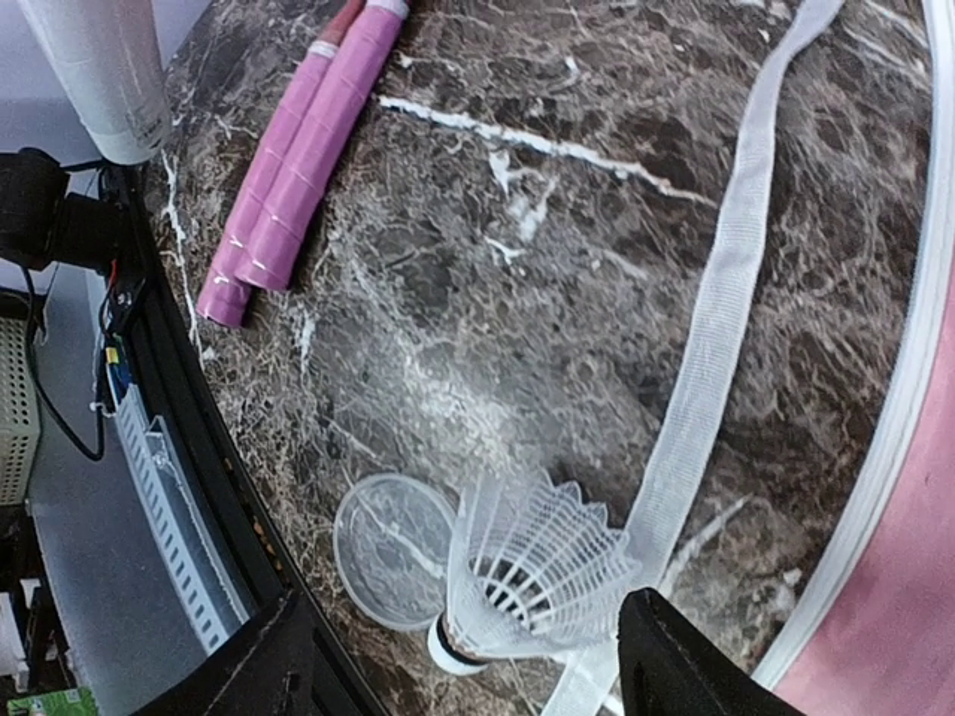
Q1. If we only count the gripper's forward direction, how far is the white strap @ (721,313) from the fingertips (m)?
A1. Approx. 0.078 m

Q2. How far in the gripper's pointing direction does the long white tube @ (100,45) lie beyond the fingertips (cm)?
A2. Approx. 19.0 cm

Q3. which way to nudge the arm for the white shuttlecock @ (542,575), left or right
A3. Right

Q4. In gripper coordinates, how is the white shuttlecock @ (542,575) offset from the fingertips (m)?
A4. 0.027 m to the right, 0.055 m down and 0.058 m forward

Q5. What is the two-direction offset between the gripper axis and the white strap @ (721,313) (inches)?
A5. 3.2 in to the right and 1.4 in up

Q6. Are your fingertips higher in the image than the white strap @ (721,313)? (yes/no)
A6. No

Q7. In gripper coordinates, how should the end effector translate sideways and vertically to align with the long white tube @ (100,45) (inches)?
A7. 8.0 in to the left and 6.3 in up

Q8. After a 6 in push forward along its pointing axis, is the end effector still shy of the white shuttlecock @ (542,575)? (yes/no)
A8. No

